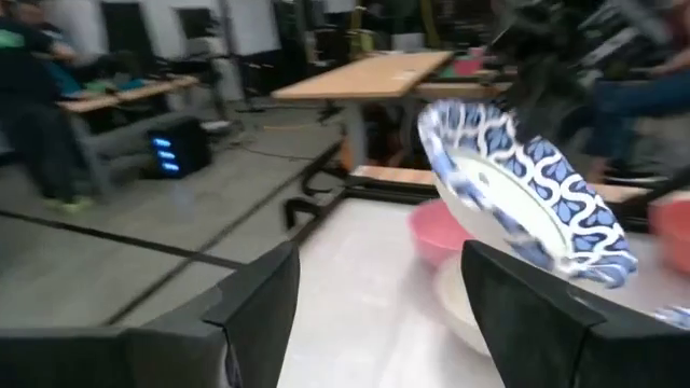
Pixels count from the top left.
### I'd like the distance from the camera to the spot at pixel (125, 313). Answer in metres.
1.64 m

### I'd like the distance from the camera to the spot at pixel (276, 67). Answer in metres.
4.31 m

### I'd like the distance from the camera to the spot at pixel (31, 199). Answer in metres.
2.98 m

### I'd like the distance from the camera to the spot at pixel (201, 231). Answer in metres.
2.30 m

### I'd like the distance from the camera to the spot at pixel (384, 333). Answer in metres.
0.46 m

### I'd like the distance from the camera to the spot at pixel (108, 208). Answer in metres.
2.71 m

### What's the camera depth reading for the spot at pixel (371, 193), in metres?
0.85 m

